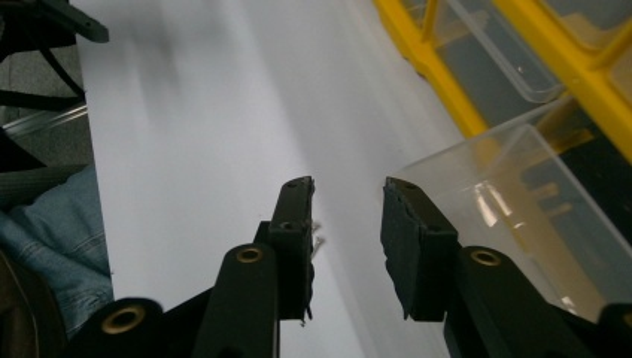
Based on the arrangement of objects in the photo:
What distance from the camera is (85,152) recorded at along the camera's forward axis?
3.518 ft

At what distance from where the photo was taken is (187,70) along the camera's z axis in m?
0.336

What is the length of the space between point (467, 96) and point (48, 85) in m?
1.482

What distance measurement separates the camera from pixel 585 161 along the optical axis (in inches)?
8.95

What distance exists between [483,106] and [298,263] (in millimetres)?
215

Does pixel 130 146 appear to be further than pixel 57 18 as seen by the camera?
Yes

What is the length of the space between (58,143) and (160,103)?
3.502 ft

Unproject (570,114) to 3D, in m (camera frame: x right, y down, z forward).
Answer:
(0.137, -0.035, 0.173)

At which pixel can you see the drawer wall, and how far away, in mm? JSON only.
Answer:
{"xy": [513, 196], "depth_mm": 211}

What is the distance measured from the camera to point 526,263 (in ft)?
0.720

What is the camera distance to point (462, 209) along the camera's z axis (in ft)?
0.790

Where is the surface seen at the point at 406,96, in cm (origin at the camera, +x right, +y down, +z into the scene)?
(8.0, -7.3, 28.6)

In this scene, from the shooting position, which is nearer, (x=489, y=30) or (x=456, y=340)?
(x=456, y=340)

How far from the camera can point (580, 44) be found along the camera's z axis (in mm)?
141

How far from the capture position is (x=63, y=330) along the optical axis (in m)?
0.323

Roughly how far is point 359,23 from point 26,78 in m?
1.476

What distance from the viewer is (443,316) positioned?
7.8 cm

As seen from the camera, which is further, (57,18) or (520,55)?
(57,18)
